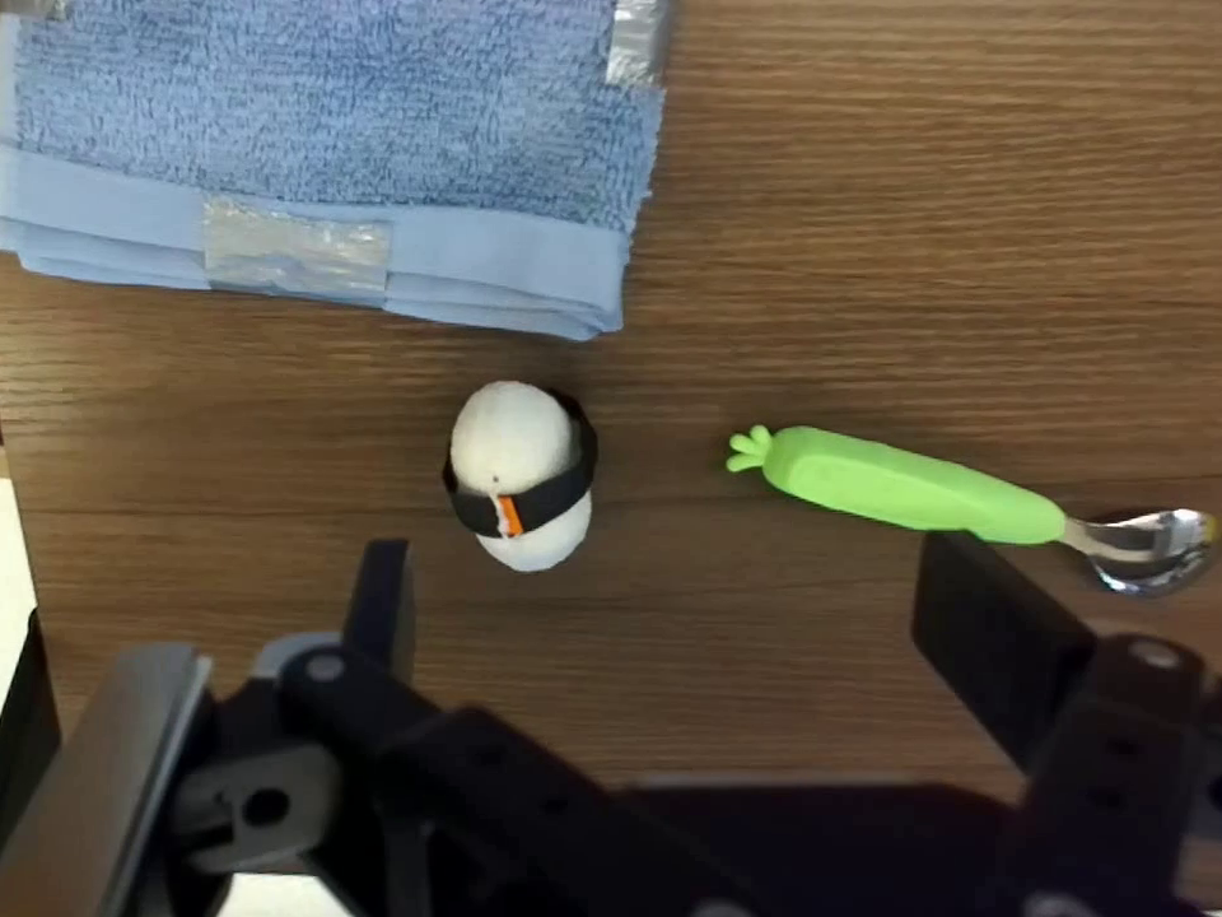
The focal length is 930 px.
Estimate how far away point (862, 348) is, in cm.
26.0
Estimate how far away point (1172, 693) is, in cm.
11.3
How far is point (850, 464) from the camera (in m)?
0.253
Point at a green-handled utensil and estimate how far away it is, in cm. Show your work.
Location: (854, 475)
Edges: (728, 458), (1207, 562)
Size in pixels = sqrt((1207 - 728)^2 + (562 - 458)^2) = 490 px
Real size ≈ 14.3 cm
Distance from the camera = focal length * real size / size in pixels = 930 * 14.3 / 490 = 27.1 cm
